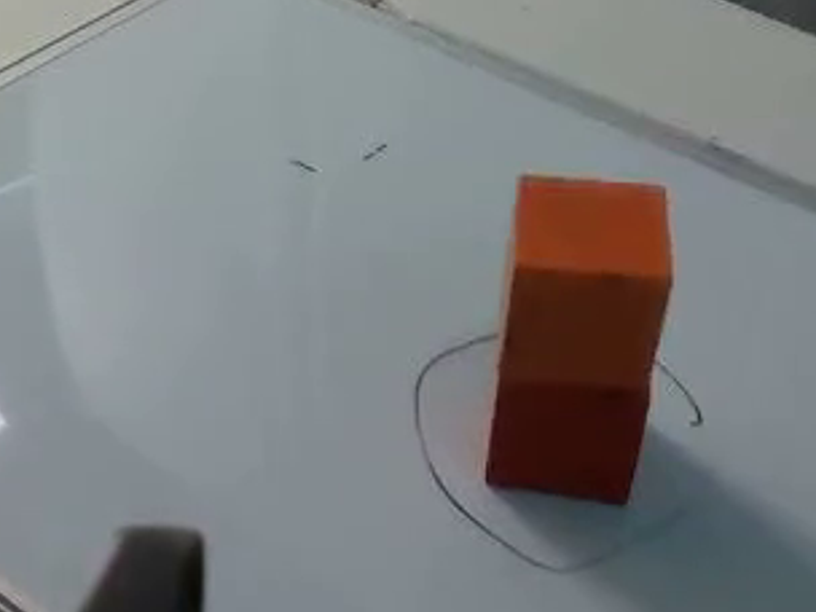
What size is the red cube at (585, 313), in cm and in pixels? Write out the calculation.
Physical span ≈ 10.9 cm
Opposite edges: (565, 494), (600, 182)
Span in the image = sqrt((600 - 565)^2 + (494 - 182)^2) = 314 px
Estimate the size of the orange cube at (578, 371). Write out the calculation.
Physical span ≈ 10.9 cm
Opposite edges: (565, 494), (600, 181)
Span in the image = sqrt((600 - 565)^2 + (494 - 181)^2) = 315 px
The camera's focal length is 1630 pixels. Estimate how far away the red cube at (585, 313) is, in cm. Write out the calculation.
Depth = focal length * physical span / span in the image = 1630 * 10.9 / 314 = 56.6 cm
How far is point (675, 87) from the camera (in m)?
0.787
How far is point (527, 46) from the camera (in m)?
0.816
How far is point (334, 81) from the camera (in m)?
0.772
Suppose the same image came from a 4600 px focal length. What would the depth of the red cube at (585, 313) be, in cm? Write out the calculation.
Depth = focal length * physical span / span in the image = 4600 * 10.9 / 314 = 159.7 cm
